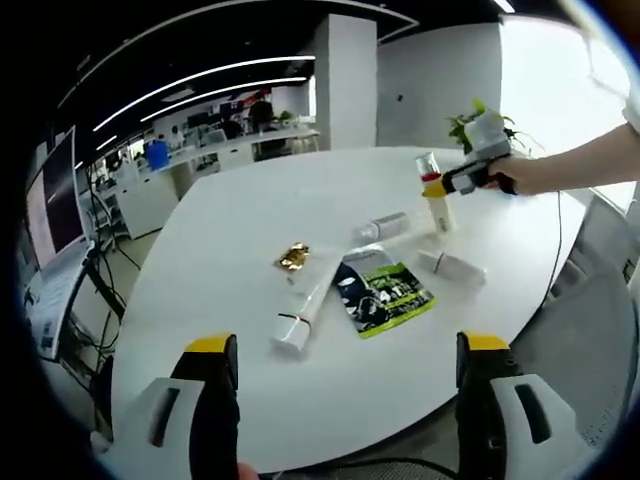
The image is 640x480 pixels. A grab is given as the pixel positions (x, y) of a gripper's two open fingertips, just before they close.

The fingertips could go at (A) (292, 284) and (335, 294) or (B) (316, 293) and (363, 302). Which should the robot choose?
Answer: A

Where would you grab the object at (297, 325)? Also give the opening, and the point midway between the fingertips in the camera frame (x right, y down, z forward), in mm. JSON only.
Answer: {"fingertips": [[288, 286], [336, 298]], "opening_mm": 72, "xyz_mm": [-41, 64, 288]}

